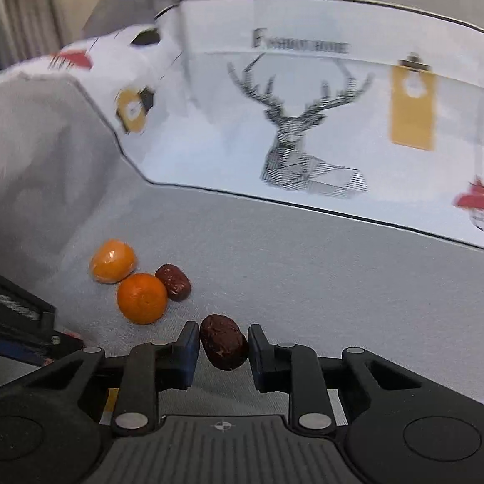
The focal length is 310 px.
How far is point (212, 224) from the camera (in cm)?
31.2
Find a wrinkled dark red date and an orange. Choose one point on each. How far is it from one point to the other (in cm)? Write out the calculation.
Wrinkled dark red date: at (177, 284), depth ≈ 24.0 cm
Orange: at (142, 293), depth ≈ 22.3 cm
Difference across the image ≈ 2.4 cm
Depth difference = 24.0 - 22.3 = 1.7 cm
Distance = sqrt(difference across the image^2 + depth difference^2) = sqrt(2.4^2 + 1.7^2) = 2.9 cm
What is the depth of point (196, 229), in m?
0.31
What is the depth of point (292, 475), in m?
0.04
